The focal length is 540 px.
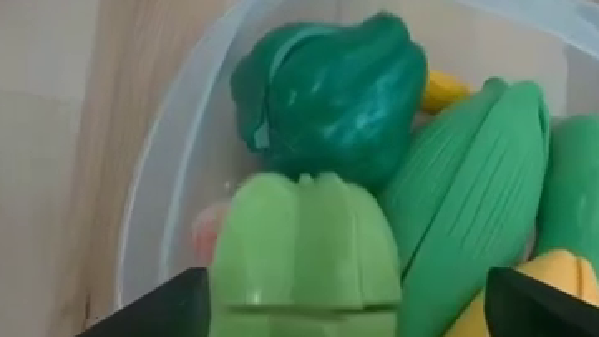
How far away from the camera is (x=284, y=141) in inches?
5.40

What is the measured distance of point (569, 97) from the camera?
0.705ft

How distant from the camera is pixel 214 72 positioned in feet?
0.441

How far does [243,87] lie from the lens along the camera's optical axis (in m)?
0.139

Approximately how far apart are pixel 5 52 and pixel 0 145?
0.028m

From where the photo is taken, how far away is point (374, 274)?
120 mm

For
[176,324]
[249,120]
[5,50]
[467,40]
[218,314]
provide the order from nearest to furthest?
[176,324]
[218,314]
[249,120]
[5,50]
[467,40]

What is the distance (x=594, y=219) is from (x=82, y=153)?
0.150 metres

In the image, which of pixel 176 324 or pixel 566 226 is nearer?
pixel 176 324

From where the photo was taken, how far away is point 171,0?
0.576 ft

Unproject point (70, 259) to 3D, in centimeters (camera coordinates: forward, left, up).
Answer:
(16.0, 6.9, -2.7)

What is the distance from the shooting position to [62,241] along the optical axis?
16.0 cm

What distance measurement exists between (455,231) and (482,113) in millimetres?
38

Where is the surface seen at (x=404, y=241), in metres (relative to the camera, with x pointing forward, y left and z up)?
(0.137, -0.027, -0.019)

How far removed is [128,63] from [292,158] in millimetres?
67

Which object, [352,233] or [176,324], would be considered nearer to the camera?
[176,324]

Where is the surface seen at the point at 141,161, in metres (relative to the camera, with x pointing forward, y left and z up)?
(0.169, 0.049, 0.002)

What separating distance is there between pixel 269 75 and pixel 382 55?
32 mm

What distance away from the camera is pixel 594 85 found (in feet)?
0.718

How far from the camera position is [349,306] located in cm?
11.5

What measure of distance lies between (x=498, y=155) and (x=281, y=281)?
0.229ft

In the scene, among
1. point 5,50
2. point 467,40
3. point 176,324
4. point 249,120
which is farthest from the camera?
point 467,40

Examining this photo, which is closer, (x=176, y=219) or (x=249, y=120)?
(x=249, y=120)
